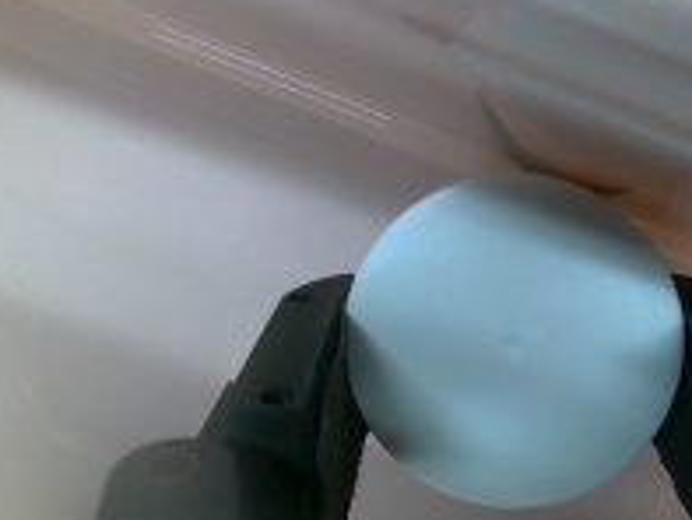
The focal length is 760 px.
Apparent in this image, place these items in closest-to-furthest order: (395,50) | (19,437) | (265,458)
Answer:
(265,458) < (395,50) < (19,437)

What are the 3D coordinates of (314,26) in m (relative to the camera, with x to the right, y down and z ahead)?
(-0.006, -0.047, 0.158)

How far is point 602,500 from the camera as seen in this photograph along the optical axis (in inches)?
6.23

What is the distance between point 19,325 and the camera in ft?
0.573

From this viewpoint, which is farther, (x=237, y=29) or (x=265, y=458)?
(x=237, y=29)

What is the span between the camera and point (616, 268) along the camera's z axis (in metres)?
0.087

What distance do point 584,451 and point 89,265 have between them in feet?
0.392

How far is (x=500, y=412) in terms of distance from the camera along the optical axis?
0.291 feet

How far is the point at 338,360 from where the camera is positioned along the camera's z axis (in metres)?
0.090

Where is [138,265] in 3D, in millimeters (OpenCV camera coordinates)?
(-44, 1, 169)

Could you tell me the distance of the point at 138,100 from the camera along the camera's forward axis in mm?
166

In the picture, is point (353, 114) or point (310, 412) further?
point (353, 114)

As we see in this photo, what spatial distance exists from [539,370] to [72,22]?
0.128 metres

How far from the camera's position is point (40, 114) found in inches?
6.68

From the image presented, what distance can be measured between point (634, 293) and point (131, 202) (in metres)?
0.115

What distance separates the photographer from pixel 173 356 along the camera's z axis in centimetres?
17.0

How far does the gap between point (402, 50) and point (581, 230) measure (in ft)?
0.251

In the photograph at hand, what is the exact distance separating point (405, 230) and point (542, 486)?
0.115 feet

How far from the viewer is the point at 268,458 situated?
0.075 meters

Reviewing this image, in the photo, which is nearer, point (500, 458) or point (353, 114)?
point (500, 458)

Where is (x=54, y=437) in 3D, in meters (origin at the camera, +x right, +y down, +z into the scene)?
(-0.064, 0.040, 0.176)

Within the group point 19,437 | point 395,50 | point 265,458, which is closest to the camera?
point 265,458
